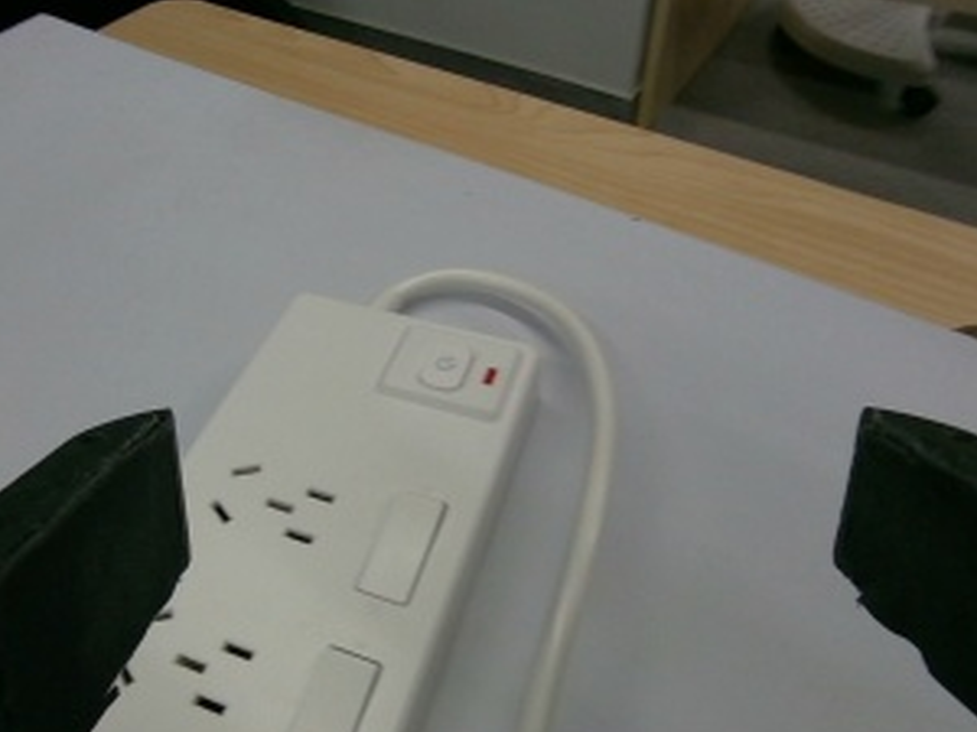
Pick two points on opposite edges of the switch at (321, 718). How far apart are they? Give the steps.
True size ≈ 1.4 cm
Endpoints: (296, 708), (354, 731)
Size in pixels = √((354 - 296)² + (731 - 708)²) = 62 px
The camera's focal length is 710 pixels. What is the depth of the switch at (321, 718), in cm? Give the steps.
Depth = focal length × true size / size in pixels = 710 × 1.4 / 62 = 16.0 cm
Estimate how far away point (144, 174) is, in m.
0.33
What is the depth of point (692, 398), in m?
0.23
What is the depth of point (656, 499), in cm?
21.2
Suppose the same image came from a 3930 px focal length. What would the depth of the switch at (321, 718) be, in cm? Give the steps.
Depth = focal length × true size / size in pixels = 3930 × 1.4 / 62 = 88.7 cm
